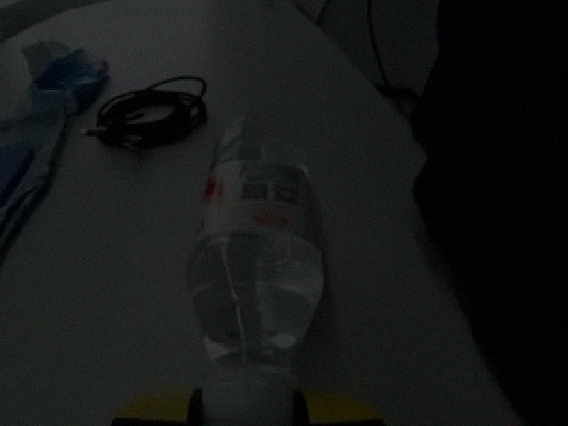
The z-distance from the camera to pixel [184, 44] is 19.5in.
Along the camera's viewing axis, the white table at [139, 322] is 6.2in out.
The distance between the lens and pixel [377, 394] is 5.4in.
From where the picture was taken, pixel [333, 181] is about 9.6in away.
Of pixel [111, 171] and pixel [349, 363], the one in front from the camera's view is pixel [349, 363].
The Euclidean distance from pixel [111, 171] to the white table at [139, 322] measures 5.7in.
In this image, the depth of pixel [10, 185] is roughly 8.2in.
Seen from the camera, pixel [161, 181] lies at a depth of 9.4in.
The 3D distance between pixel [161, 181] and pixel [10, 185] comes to 5.5in.
